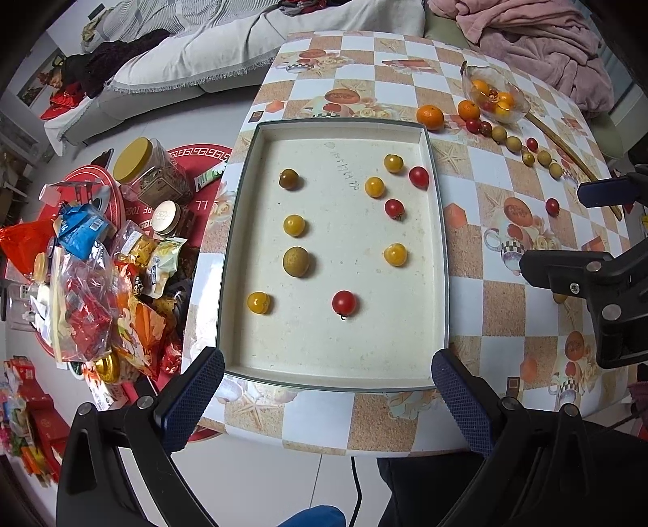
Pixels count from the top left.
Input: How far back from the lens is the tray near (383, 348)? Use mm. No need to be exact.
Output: 230
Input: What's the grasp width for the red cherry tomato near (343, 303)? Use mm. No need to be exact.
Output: 22
